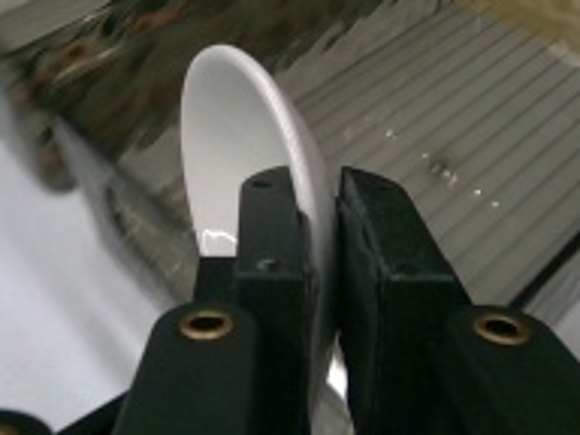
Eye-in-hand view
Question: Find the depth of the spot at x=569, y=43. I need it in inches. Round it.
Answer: 13 inches.

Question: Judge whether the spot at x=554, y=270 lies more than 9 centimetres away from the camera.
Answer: Yes.

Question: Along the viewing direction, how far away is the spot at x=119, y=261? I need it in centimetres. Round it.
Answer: 26 centimetres.

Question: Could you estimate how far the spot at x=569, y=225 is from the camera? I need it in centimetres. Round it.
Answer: 27 centimetres.

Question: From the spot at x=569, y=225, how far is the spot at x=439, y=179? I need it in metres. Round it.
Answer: 0.05 metres.

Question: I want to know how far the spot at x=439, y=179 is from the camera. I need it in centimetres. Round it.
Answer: 28 centimetres.

